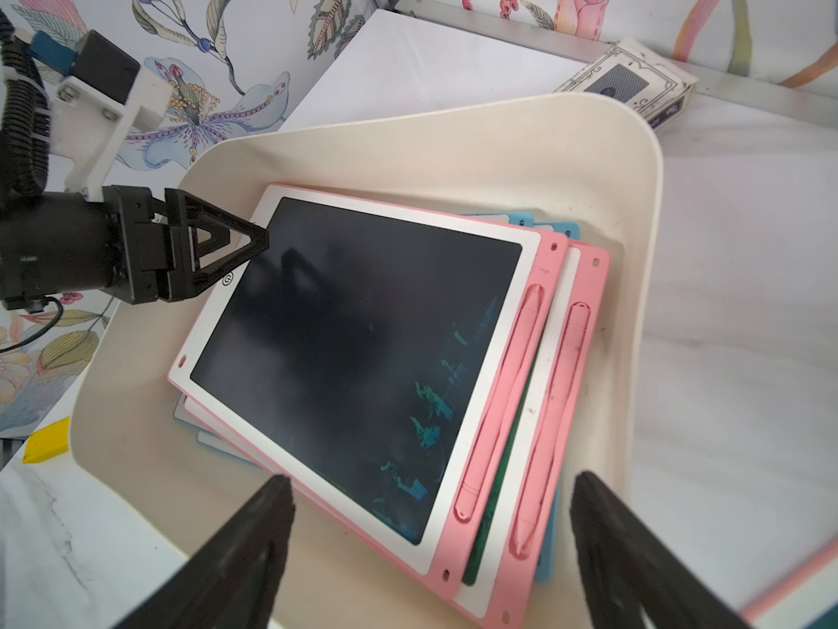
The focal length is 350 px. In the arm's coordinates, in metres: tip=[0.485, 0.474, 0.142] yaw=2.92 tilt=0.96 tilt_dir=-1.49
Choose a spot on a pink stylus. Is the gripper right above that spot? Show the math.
Pink stylus: pixel (536, 483)
Where the gripper would land: (504, 493)
Gap right in the picture: about 0.016 m
Gap up in the picture: about 0.005 m
Picture right, in the arm's axes = (cos(yaw), sin(yaw)) = (cos(2.92), sin(2.92)) = (-0.976, 0.220)
Picture up, in the arm's axes = (-sin(yaw), cos(yaw)) = (-0.220, -0.976)
Move = gap right * picture right + gap up * picture up = 0.016 * (-0.976, 0.220) + 0.005 * (-0.220, -0.976) = (-0.017, -0.001) m
Target = tip + move = (0.485, 0.474) + (-0.017, -0.001) = (0.468, 0.473) m
Length of the move = sqrt((-0.017)^2 + (-0.001)^2) = 0.017 m
Lined up (within 0.02 m)? 0.017 < 0.02, so yes
